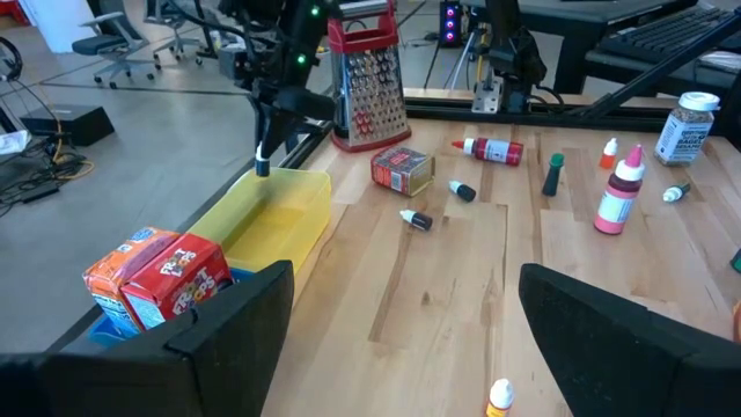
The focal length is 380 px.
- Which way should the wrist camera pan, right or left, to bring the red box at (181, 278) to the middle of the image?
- Left.
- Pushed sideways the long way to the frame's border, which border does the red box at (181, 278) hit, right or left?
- Right.
